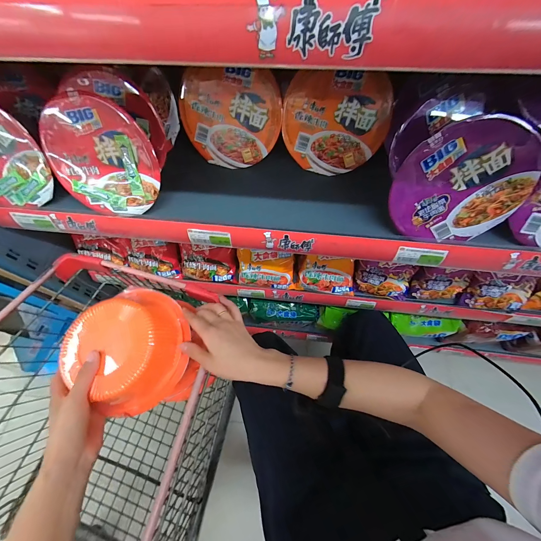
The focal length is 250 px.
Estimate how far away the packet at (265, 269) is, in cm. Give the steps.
Edge pixels: (238, 268), (294, 271)
Physical size ≈ 14.5 cm
Size in the image = √((294 - 238)² + (271 - 268)²) = 56 px
Distance = focal length · physical size / size in the image = 250 · 14.5 / 56 = 64.7 cm
